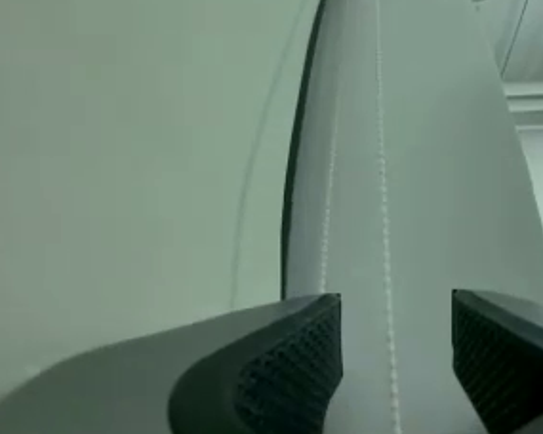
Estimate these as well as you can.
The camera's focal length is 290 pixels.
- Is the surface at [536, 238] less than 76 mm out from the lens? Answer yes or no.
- no
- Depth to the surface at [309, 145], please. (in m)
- The surface at [309, 145] has a depth from the camera of 0.298 m.
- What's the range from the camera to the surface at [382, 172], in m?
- Relative to the camera, the surface at [382, 172] sits at a depth of 0.254 m.
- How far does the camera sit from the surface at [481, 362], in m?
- From where the picture was taken, the surface at [481, 362] is about 0.085 m away.
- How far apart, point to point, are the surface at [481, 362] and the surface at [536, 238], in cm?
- A string stretched from the surface at [481, 362] to the surface at [536, 238] would measure 16.6 cm.
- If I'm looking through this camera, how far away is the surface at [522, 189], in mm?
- The z-distance from the camera to the surface at [522, 189] is 185 mm.
